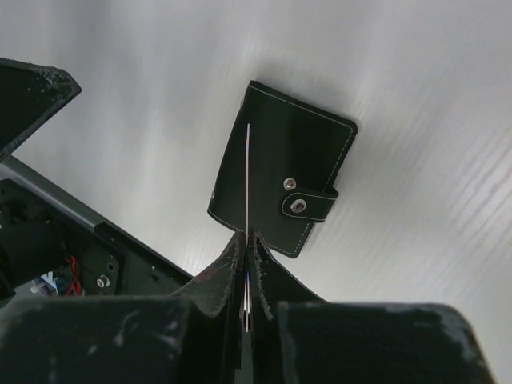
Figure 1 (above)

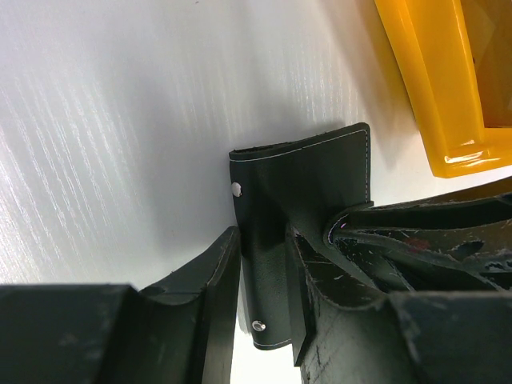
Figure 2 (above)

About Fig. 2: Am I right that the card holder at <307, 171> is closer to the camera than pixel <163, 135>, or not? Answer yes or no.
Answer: no
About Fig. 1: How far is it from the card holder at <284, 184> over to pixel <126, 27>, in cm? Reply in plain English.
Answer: Best guess: 17.9cm.
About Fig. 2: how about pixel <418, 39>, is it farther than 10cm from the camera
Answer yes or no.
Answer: yes
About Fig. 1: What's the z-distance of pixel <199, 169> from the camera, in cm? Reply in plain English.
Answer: Its depth is about 25.4cm.
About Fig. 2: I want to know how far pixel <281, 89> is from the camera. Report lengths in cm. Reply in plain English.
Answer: It's about 14.6cm away.
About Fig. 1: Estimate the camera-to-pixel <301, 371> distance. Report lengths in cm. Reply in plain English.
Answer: It's 3.0cm away.
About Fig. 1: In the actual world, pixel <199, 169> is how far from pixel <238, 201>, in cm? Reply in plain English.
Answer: roughly 5.0cm
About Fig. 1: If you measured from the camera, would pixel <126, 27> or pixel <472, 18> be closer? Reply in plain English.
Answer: Pixel <472, 18>, by the look of it.
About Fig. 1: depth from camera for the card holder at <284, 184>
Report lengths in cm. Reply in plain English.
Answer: It's roughly 21.0cm from the lens.
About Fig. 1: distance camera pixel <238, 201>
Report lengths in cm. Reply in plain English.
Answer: Its depth is about 22.8cm.
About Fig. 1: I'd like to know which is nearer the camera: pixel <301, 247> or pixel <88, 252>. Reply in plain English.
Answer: Pixel <301, 247>, I think.
